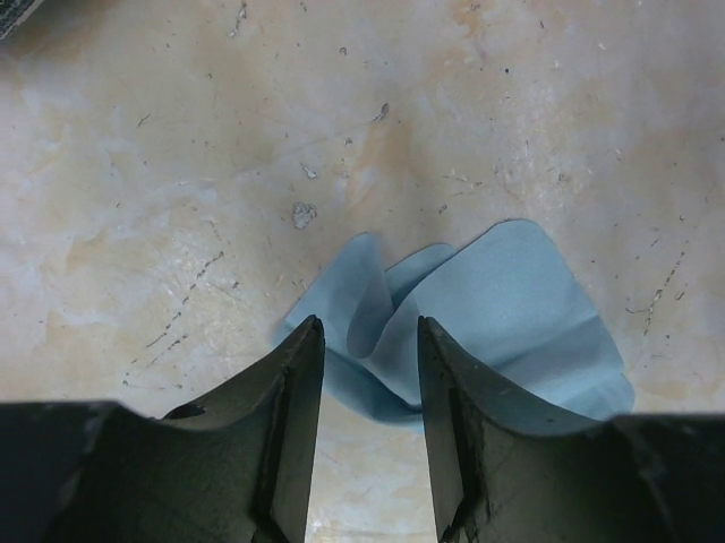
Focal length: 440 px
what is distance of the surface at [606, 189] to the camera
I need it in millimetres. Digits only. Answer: 149
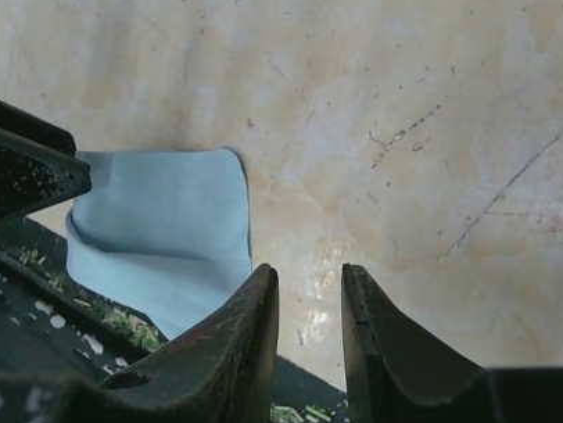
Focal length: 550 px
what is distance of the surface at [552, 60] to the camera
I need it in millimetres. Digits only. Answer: 155
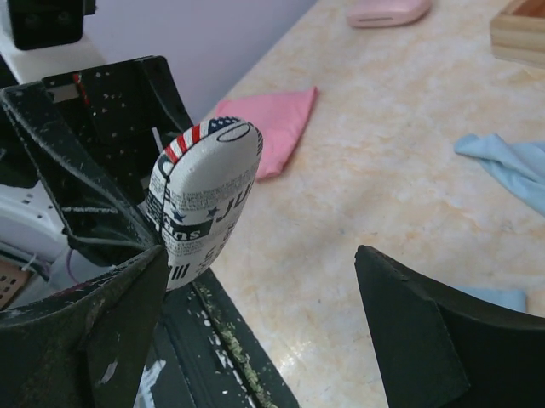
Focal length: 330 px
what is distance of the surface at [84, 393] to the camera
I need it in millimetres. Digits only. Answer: 80
